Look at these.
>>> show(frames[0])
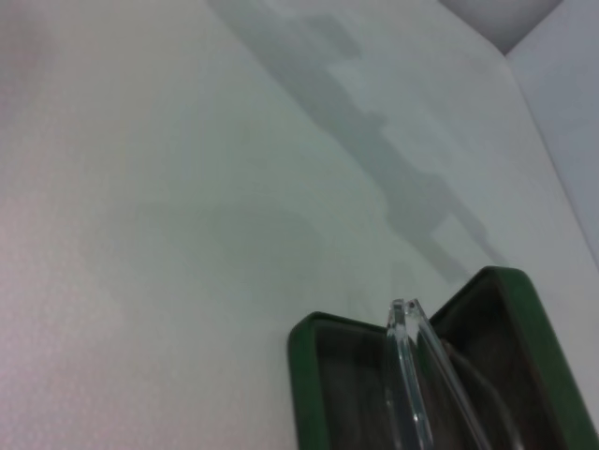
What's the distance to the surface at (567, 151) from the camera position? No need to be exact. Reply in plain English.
Around 58 centimetres.

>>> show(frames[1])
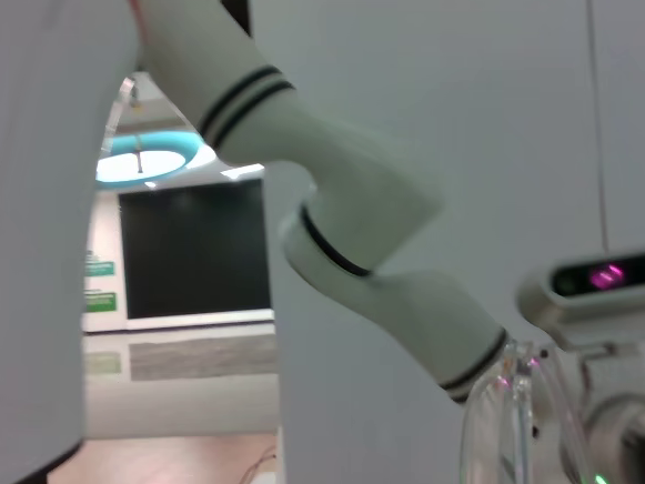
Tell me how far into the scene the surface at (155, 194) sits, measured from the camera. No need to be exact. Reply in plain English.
Close to 392 centimetres.

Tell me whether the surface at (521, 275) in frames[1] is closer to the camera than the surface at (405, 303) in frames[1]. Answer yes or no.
No.

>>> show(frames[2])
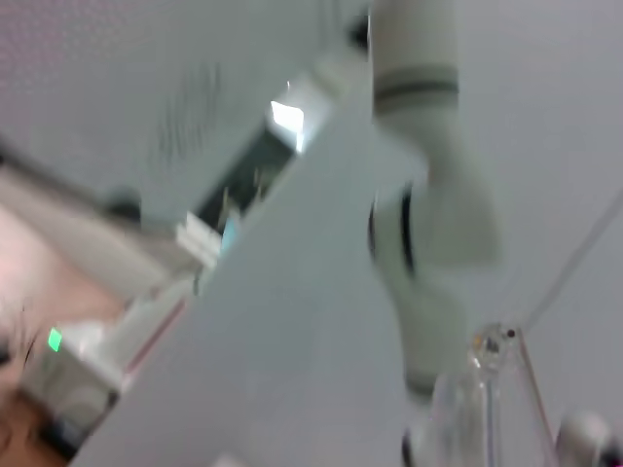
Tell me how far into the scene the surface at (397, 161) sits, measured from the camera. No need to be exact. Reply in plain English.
83 centimetres from the camera.

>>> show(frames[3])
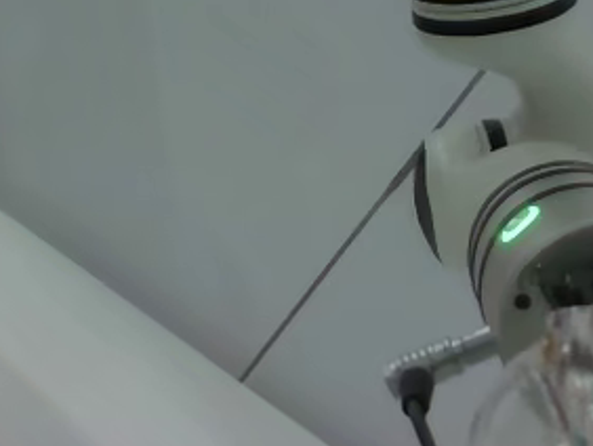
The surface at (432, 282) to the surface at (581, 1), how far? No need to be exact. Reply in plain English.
20 centimetres or so.

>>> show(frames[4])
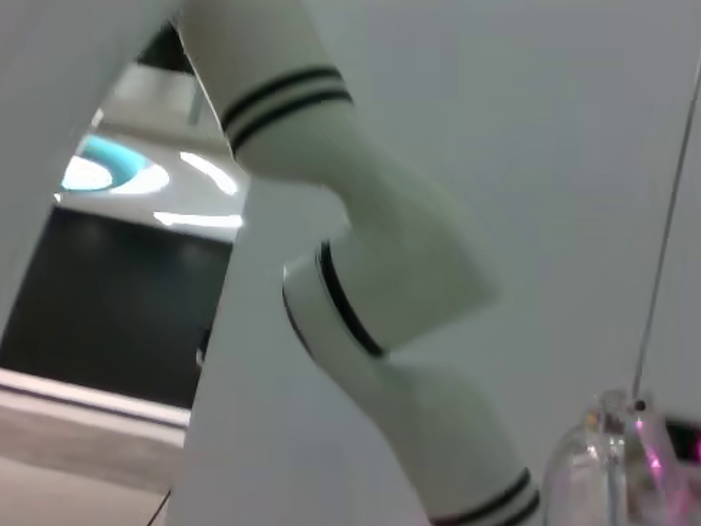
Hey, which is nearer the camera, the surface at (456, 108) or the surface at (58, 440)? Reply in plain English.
the surface at (456, 108)

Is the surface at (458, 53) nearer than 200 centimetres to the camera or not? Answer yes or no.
Yes.

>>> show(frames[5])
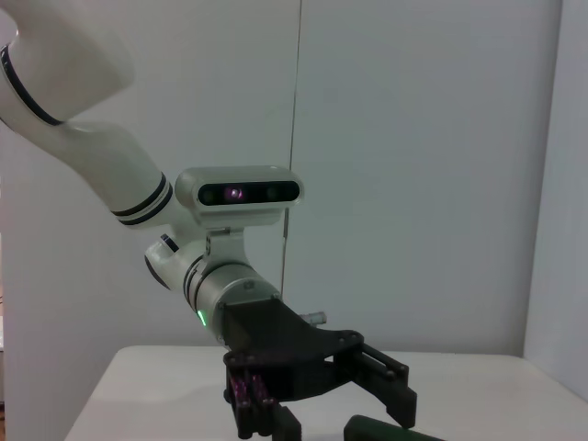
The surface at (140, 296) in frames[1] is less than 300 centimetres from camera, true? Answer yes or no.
No.

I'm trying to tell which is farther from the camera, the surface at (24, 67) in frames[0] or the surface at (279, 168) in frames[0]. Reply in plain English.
The surface at (279, 168) in frames[0], by depth.

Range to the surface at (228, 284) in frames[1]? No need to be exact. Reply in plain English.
Its depth is about 382 centimetres.

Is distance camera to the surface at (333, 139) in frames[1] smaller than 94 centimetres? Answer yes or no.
Yes.

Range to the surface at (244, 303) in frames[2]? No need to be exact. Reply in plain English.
Somewhere near 82 centimetres.

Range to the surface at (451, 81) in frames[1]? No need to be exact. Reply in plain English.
Close to 75 centimetres.

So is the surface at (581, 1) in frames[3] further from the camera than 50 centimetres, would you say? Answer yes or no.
Yes.

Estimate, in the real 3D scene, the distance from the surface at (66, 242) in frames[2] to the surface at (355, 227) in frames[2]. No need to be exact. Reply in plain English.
The distance is about 280 centimetres.

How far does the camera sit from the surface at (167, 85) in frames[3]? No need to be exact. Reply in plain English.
78 centimetres.

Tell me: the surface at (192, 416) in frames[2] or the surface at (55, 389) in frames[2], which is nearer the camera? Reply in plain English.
Looks like the surface at (192, 416) in frames[2].

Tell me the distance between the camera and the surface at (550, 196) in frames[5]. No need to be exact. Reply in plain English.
Estimated at 77 centimetres.

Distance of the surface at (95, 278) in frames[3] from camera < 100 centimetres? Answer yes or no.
Yes.

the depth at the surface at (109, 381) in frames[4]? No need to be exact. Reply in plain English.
The depth is 374 centimetres.

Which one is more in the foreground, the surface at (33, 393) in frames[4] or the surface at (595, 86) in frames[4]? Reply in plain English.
It's the surface at (595, 86) in frames[4].

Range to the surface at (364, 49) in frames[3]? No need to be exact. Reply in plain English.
Somewhere near 78 centimetres.

